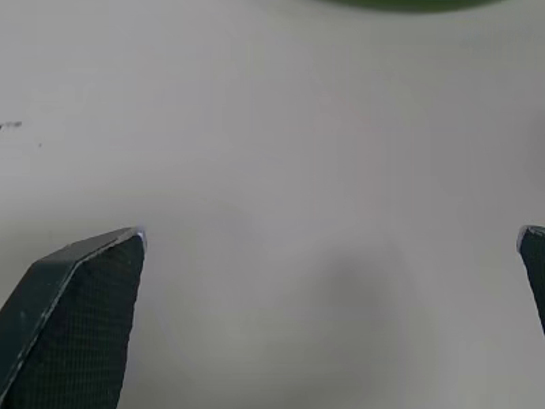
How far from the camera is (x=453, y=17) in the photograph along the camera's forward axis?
0.23 m

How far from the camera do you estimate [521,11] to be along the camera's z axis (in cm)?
23.3

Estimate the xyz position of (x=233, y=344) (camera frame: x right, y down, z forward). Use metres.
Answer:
(-0.010, 0.035, 0.137)

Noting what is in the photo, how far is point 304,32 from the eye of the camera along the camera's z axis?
0.23m

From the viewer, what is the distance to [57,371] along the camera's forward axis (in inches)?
2.64

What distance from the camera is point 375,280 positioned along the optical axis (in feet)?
0.50

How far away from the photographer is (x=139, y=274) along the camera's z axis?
0.10 metres

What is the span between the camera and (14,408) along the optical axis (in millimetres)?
58

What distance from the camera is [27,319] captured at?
6.5 centimetres

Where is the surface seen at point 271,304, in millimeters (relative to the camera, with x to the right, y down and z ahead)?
(0, 27, 146)

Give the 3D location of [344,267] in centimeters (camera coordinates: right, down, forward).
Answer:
(2.1, 1.8, 15.4)

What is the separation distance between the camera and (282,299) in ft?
0.48
